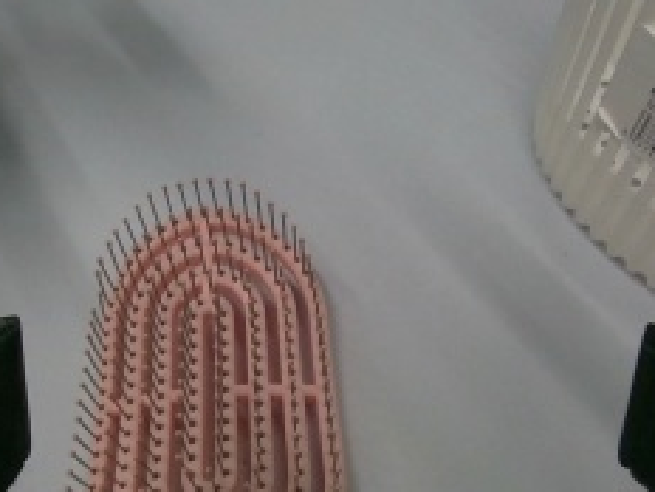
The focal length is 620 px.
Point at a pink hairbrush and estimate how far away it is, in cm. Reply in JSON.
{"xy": [207, 490], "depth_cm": 15.8}
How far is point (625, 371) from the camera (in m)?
0.179
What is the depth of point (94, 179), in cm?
24.0
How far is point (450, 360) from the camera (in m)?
0.186
